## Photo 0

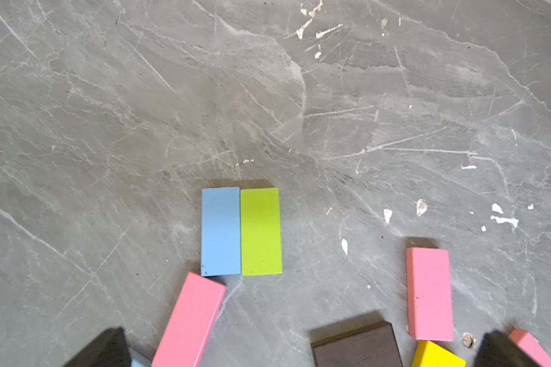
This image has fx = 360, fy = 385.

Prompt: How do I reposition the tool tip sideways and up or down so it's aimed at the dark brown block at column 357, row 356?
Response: 1.7 in to the right, 5.9 in down

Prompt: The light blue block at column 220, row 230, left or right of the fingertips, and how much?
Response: 2.2 in to the left

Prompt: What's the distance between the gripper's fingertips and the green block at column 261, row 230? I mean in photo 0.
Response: 7.0 in

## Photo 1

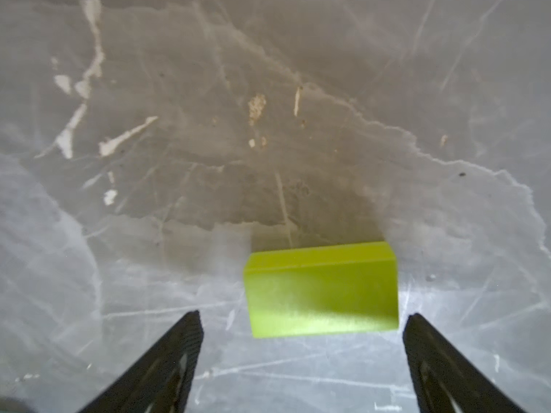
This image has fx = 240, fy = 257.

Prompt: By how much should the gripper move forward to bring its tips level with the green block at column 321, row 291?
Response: 0.3 in

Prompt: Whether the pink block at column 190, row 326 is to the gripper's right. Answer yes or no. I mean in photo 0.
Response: no

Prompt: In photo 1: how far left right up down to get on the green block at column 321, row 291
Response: 0.4 in to the right, 0.4 in up

